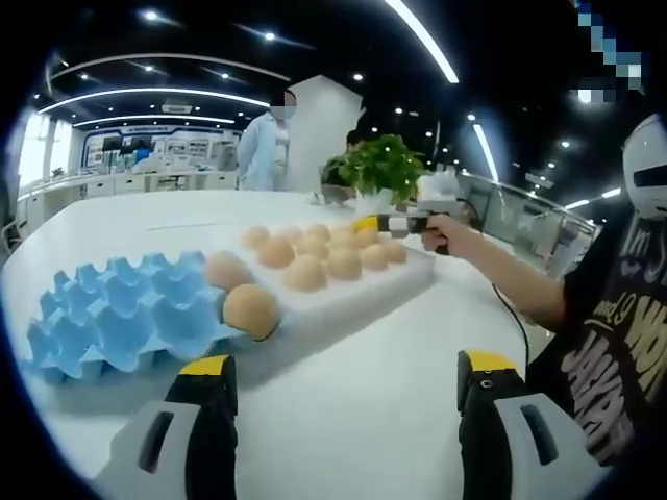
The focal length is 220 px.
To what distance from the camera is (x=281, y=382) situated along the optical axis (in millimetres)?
122

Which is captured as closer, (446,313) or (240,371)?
(240,371)

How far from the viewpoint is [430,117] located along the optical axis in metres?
3.476

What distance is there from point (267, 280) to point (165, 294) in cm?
9.3

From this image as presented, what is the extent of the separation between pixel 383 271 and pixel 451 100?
162.25 inches

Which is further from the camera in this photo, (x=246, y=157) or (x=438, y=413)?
(x=246, y=157)

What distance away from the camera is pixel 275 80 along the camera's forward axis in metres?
3.138

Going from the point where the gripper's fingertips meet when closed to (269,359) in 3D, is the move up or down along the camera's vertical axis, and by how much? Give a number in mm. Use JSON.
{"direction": "down", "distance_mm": 24}

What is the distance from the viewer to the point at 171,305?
11.5 cm

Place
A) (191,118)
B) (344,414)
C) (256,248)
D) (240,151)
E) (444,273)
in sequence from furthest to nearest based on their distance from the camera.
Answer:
(191,118), (240,151), (444,273), (256,248), (344,414)

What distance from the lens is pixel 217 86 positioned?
9.790 feet

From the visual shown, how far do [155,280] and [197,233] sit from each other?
24.5cm

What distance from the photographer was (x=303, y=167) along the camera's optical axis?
3.223 m

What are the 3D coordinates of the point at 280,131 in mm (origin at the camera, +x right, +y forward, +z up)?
(-501, 1541, 999)

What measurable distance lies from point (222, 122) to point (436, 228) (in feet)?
21.114

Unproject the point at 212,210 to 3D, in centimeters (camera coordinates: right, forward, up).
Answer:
(-35.8, 52.1, 12.1)

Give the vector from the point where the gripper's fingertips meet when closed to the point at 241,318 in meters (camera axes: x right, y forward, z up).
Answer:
(-0.060, -0.003, 0.012)

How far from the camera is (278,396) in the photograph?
0.365 ft

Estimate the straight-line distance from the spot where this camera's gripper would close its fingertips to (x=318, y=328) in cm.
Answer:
4.8

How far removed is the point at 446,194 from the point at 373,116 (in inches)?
181.04

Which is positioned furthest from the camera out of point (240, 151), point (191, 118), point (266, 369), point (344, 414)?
point (191, 118)

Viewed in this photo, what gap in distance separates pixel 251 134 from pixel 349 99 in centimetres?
276.7

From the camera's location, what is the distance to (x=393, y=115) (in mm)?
3784

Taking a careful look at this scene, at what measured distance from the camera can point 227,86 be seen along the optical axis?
307.2 centimetres

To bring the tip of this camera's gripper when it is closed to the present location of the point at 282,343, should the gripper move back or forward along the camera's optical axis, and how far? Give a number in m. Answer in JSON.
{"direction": "forward", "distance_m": 0.030}

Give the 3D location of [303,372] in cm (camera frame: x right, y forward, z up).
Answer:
(-2.7, 13.5, -8.1)

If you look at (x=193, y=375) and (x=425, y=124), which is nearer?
(x=193, y=375)
